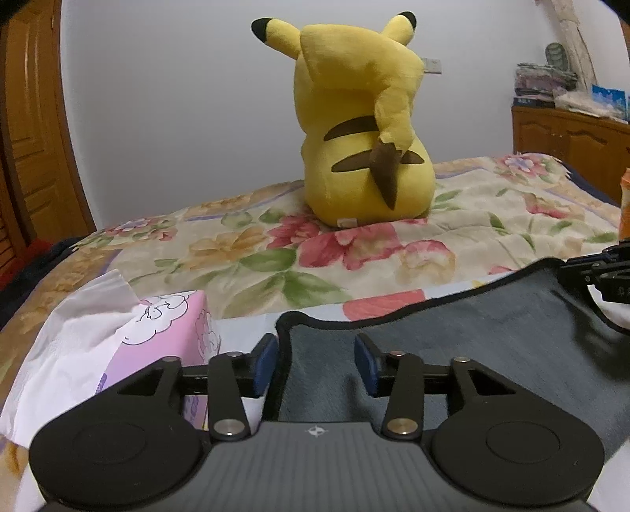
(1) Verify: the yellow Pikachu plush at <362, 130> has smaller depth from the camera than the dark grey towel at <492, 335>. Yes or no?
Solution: No
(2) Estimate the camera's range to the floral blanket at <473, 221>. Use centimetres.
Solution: Approximately 42.2 centimetres
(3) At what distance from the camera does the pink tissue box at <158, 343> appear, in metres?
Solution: Approximately 0.150 metres
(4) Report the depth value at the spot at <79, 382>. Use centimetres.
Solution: Approximately 11.1 centimetres
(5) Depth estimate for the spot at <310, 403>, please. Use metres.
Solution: Approximately 0.157 metres
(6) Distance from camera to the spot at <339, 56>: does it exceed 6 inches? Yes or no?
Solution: Yes
